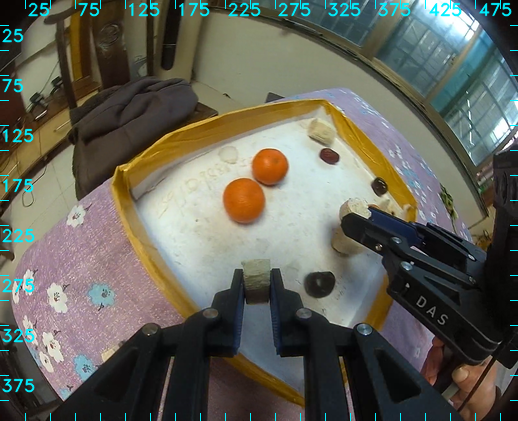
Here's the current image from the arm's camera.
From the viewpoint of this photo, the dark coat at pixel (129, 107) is 0.440 m away.
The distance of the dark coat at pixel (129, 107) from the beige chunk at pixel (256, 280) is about 0.639 m.
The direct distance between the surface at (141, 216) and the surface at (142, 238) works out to 0.038 m.
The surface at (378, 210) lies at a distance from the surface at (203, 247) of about 0.147 m.
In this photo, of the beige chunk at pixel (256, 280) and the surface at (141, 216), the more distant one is the surface at (141, 216).
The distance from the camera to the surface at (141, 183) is 0.136 m.
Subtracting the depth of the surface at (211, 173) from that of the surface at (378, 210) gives -0.035 m.
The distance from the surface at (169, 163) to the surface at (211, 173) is 0.041 m.
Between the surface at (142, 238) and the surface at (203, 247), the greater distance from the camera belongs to the surface at (203, 247).
